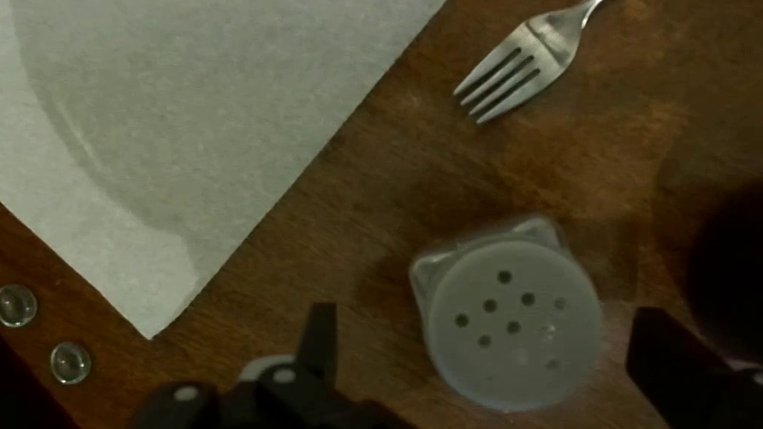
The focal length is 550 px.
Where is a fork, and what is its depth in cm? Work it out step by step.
Position in the image: (541, 51)
Endpoints: (514, 29), (558, 78)
Span in pixels = √((558 - 514)² + (78 - 29)²) = 66 px
Actual span ≈ 2.5 cm
Depth = focal length · actual span / span in pixels = 550 · 2.5 / 66 = 20.8 cm
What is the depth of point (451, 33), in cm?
21.6
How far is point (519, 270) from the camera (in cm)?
13.5
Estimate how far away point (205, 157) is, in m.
0.23
